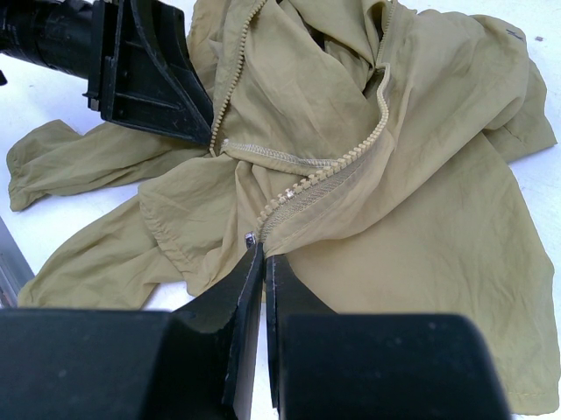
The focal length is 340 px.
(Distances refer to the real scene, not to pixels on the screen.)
* **point 69,108 / point 258,302 distance:** 499 mm
* **depth of point 547,330:** 210 mm
* **sensor-to-point 258,302 distance:** 90 mm
* **point 69,108 distance from lens:** 465 mm
* **closer to viewer point 416,150 vs point 64,150:** point 416,150
* **range offset point 324,45 behind point 236,291:** 188 mm
